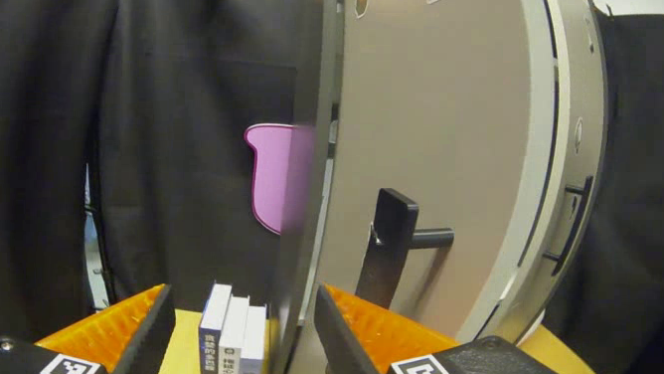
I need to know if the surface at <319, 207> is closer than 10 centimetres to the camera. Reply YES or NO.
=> NO
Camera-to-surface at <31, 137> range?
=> The camera is 30.0 centimetres from the surface at <31, 137>.
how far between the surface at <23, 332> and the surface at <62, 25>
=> About 59.3 centimetres apart.
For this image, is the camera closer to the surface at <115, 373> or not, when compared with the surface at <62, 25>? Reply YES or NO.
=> YES
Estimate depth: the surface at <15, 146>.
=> Approximately 26.3 centimetres.
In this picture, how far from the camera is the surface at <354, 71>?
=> Maybe 27.7 centimetres.
